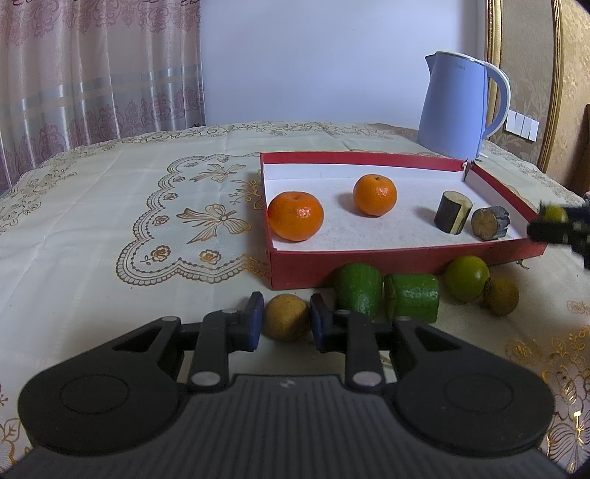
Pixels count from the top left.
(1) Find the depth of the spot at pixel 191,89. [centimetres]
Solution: I'd say 113.3 cm.
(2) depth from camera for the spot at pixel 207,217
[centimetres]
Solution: The depth is 25.8 cm.
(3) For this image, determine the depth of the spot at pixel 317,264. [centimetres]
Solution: It's 17.0 cm away.
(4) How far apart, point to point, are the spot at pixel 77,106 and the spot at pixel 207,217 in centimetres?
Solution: I'd say 80.9 cm.
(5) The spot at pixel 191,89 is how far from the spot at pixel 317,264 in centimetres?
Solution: I get 128.8 cm.
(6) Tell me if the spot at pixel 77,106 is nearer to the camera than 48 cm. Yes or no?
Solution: No
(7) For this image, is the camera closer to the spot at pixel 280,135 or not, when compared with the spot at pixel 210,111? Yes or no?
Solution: Yes
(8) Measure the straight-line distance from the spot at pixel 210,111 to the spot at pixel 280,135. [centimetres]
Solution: approx 88.0 cm
